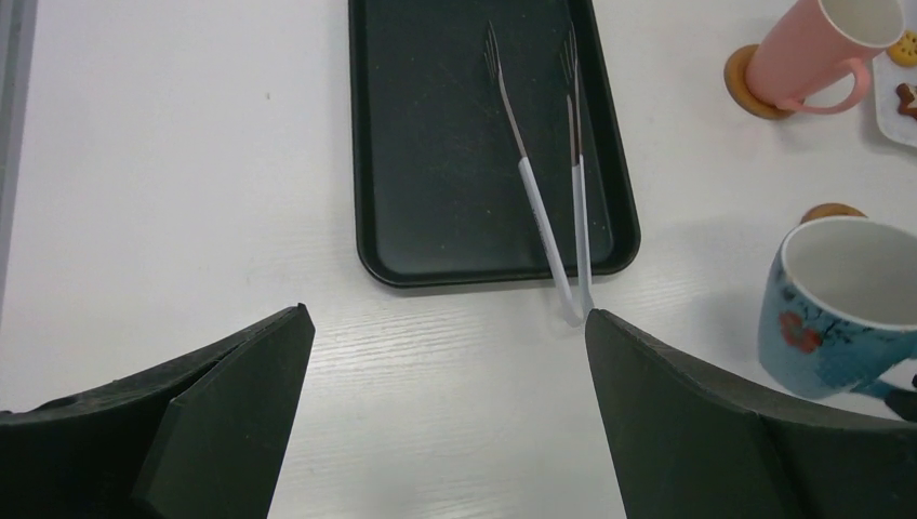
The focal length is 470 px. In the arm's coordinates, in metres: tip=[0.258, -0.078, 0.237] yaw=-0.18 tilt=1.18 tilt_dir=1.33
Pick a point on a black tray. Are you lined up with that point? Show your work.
Black tray: at (447, 231)
Spot straight below the gripper: (424, 369)
Gap right in the picture ≈ 0.017 m
Gap up in the picture ≈ 0.116 m
Picture right, in the arm's axes = (cos(yaw), sin(yaw)) = (cos(-0.18), sin(-0.18)) = (0.984, -0.179)
Picture up, in the arm's axes = (-sin(yaw), cos(yaw)) = (0.179, 0.984)
Move = gap right · picture right + gap up · picture up = 0.017 · (0.984, -0.179) + 0.116 · (0.179, 0.984) = (0.037, 0.111) m
Goal = tip + move = (0.258, -0.078) + (0.037, 0.111) = (0.295, 0.033) m
Distance to move = √(0.037² + 0.111²) = 0.117 m
Lined up (within 0.02 m)? 0.117 ≥ 0.02, so no
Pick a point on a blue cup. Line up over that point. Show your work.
Blue cup: at (820, 356)
Spot straight below the gripper: (424, 369)
Gap right in the picture ≈ 0.219 m
Gap up in the picture ≈ -0.001 m
Picture right, in the arm's axes = (cos(yaw), sin(yaw)) = (cos(-0.18), sin(-0.18)) = (0.984, -0.179)
Picture up, in the arm's axes = (-sin(yaw), cos(yaw)) = (0.179, 0.984)
Move = gap right · picture right + gap up · picture up = 0.219 · (0.984, -0.179) + (-0.001) · (0.179, 0.984) = (0.215, -0.040) m
Goal = tip + move = (0.258, -0.078) + (0.215, -0.040) = (0.473, -0.118) m
Distance to move = √(0.215² + (-0.040)²) = 0.219 m
Lined up to begin with (within 0.02 m)? 0.219 ≥ 0.02, so no
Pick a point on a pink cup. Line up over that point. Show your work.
Pink cup: at (829, 35)
Spot straight below the gripper: (424, 369)
Gap right in the picture ≈ 0.329 m
Gap up in the picture ≈ 0.270 m
Picture right, in the arm's axes = (cos(yaw), sin(yaw)) = (cos(-0.18), sin(-0.18)) = (0.984, -0.179)
Picture up, in the arm's axes = (-sin(yaw), cos(yaw)) = (0.179, 0.984)
Move = gap right · picture right + gap up · picture up = 0.329 · (0.984, -0.179) + 0.270 · (0.179, 0.984) = (0.372, 0.207) m
Goal = tip + move = (0.258, -0.078) + (0.372, 0.207) = (0.630, 0.129) m
Distance to move = √(0.372² + 0.207²) = 0.426 m
Lined up to begin with (within 0.02 m)? 0.426 ≥ 0.02, so no
